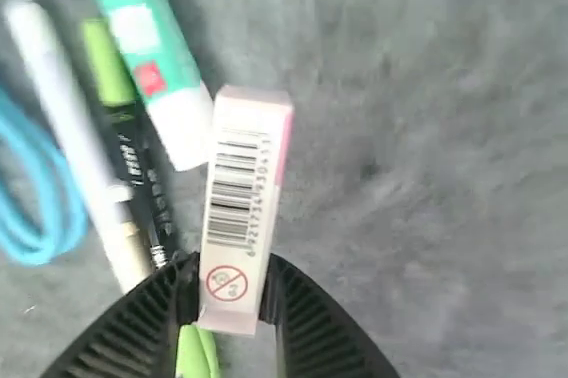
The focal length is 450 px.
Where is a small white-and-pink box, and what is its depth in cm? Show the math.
Position in the image: (242, 207)
Opposite edges: (205, 206), (276, 215)
Apparent size = √((276 - 205)² + (215 - 206)²) = 72 px
Real size ≈ 1.7 cm
Distance = focal length × real size / apparent size = 450 × 1.7 / 72 = 10.6 cm
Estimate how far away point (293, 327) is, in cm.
10.1
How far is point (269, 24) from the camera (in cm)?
14.6
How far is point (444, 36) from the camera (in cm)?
14.6
